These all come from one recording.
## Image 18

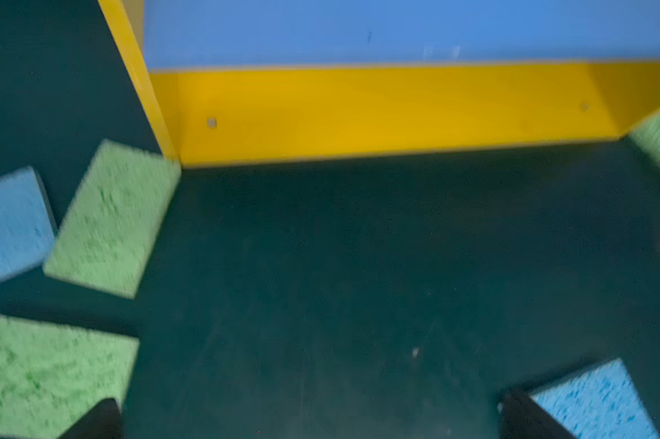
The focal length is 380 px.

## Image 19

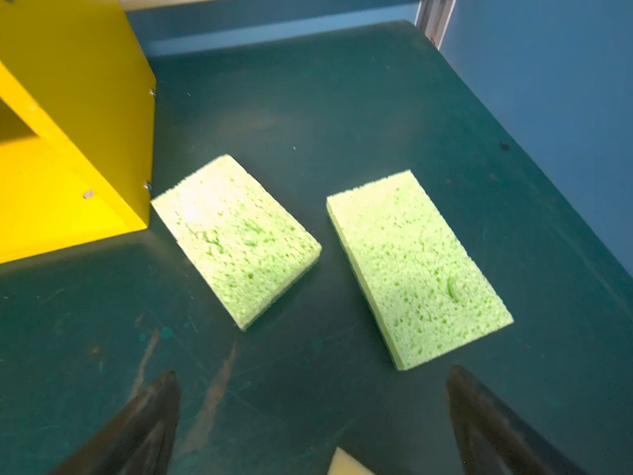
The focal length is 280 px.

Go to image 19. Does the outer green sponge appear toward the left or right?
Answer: right
